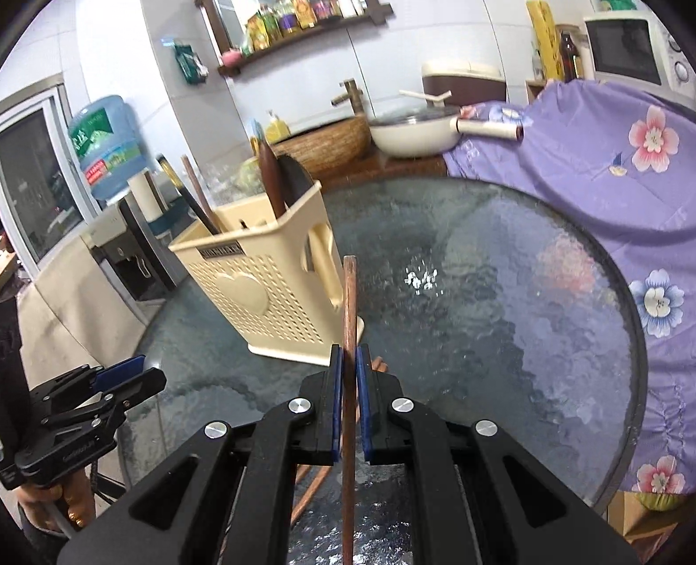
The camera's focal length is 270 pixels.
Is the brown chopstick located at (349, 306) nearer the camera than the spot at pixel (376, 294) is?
Yes.

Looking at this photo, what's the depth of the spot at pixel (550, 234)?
It's roughly 304 mm from the lens.

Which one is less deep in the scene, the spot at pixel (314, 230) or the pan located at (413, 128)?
Pretty sure it's the spot at pixel (314, 230).

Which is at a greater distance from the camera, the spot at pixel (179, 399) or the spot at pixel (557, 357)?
The spot at pixel (179, 399) is further away.

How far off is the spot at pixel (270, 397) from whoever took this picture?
Estimated at 247 mm.

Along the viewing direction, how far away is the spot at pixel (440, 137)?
Around 620 mm.

